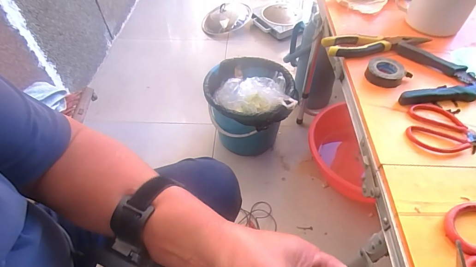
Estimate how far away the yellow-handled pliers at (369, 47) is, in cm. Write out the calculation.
Edge pixels: (321, 40), (431, 40)
True size parallel to the image plane ≈ 19.2 cm
Apparent size = 431 − 321 = 110 px
Focal length ≈ 280 px
Depth = focal length × true size / apparent size = 280 × 19.2 / 110 = 48.9 cm
